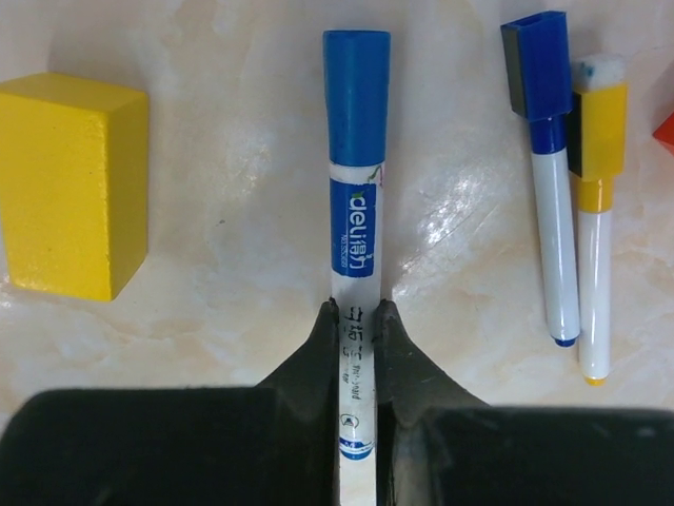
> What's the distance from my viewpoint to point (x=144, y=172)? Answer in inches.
5.0 inches
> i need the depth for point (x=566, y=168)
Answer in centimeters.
12.0 centimeters
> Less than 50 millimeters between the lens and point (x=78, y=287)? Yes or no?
no
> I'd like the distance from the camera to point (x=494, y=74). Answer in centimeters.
11.7 centimeters
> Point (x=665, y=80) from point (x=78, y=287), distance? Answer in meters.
0.164 meters
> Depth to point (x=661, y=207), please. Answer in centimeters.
13.5 centimeters
